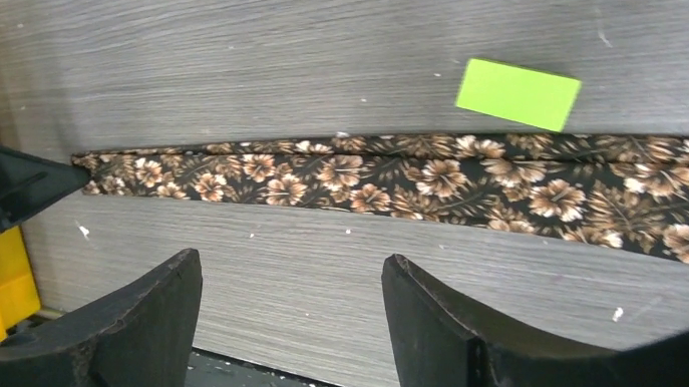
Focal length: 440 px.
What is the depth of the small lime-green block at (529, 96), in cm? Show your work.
Actual size ≈ 5.0 cm
Endpoints: (464, 79), (571, 107)
Size in pixels = √((571 − 464)² + (107 − 79)²) = 111 px
Depth = focal length × actual size / size in pixels = 440 × 5.0 / 111 = 19.8 cm
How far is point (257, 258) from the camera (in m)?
0.333
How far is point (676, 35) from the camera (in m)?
0.193
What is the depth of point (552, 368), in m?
0.052
